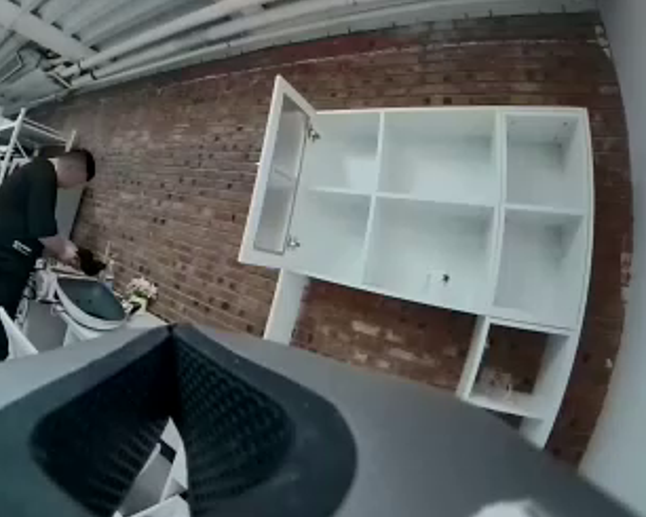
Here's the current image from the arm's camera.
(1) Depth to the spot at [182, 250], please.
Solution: 1.93 metres
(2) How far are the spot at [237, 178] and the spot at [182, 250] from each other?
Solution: 0.59 metres
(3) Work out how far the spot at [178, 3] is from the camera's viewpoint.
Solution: 1.75 metres
